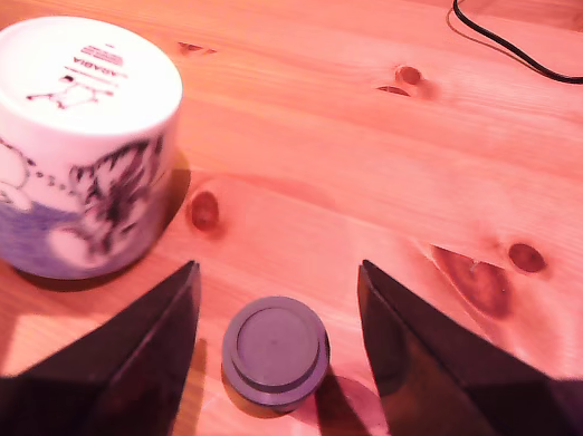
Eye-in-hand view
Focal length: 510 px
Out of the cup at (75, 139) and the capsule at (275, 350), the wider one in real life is the cup.
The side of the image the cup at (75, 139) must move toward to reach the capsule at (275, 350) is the right.
